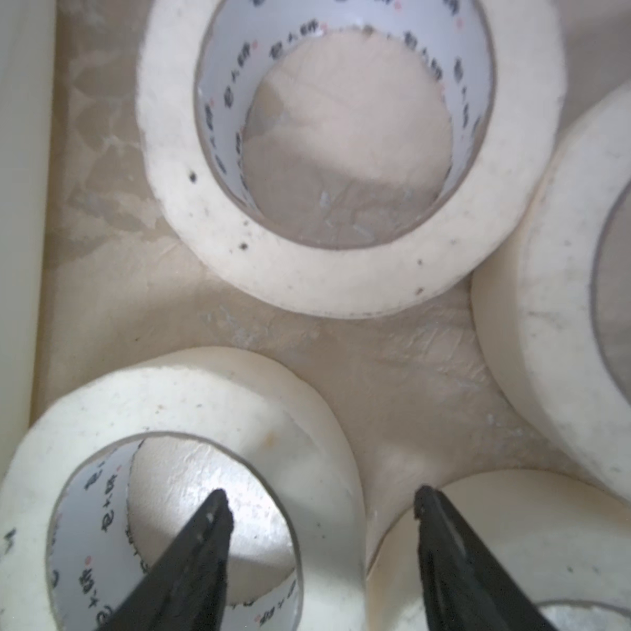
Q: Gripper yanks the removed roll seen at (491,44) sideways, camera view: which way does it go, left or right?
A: left
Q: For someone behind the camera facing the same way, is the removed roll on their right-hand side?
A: yes
